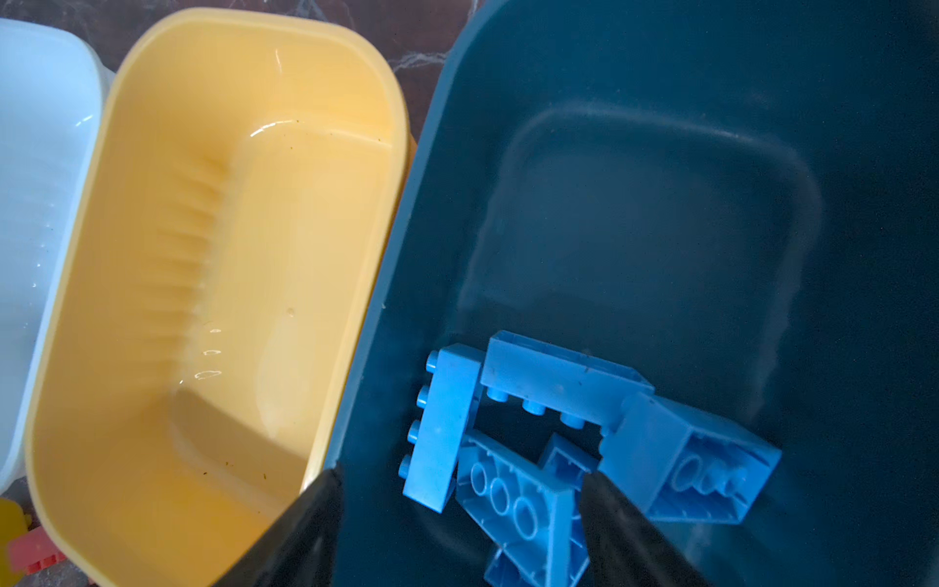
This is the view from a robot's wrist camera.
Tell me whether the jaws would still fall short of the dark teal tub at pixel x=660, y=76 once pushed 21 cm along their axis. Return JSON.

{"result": false}

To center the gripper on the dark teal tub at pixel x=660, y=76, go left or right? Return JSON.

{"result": "right"}

